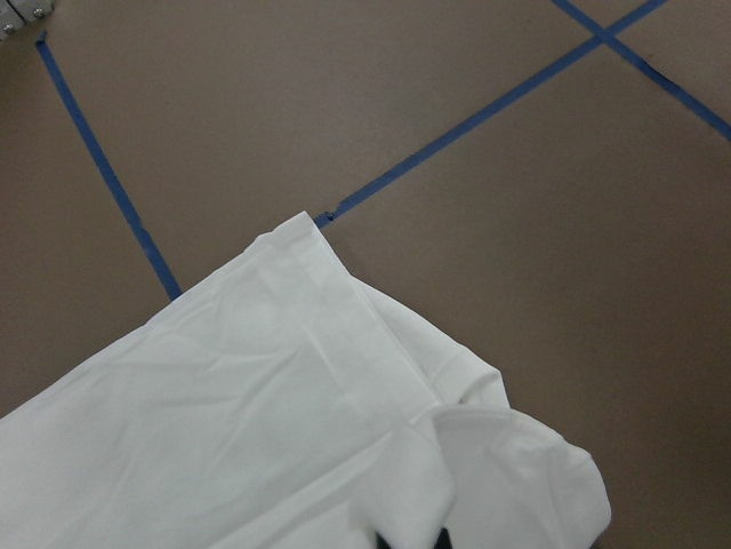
the depth at the surface at (x=37, y=297)?
A. 40.0 centimetres B. 78.6 centimetres
A.
i need the depth for the surface at (x=439, y=387)
A. 57.9 centimetres B. 18.8 centimetres C. 32.9 centimetres D. 10.7 centimetres
C.
Estimate depth: the surface at (x=273, y=315).
A. 16.8 centimetres B. 36.4 centimetres C. 7.8 centimetres D. 78.9 centimetres
B.
Need depth of the surface at (x=114, y=299) from the camera.
A. 61.8 centimetres B. 97.9 centimetres C. 24.6 centimetres D. 39.0 centimetres
D.
Find the depth of the surface at (x=69, y=122).
A. 47.2 centimetres B. 80.9 centimetres C. 16.0 centimetres D. 27.5 centimetres
A.
